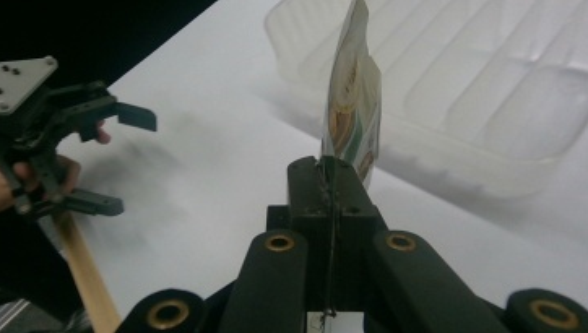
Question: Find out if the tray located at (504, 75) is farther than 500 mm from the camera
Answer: Nope

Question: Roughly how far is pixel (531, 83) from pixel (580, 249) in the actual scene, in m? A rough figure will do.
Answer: 0.12 m

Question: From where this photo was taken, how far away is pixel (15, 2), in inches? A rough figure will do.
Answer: 25 in

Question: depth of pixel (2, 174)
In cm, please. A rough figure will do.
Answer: 27 cm

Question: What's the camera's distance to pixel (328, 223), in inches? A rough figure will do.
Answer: 3 in

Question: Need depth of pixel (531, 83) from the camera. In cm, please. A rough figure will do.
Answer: 25 cm

